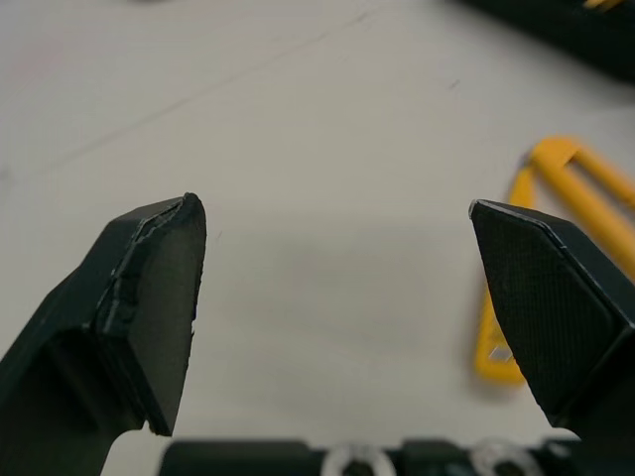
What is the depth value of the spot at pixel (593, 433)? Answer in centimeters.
6.0
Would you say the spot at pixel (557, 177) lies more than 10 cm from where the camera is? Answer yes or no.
Yes
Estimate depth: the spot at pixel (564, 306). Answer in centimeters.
6.4
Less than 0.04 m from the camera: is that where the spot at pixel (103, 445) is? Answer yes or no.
No
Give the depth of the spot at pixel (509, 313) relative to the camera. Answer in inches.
3.2
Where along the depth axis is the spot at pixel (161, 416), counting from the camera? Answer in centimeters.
6.5
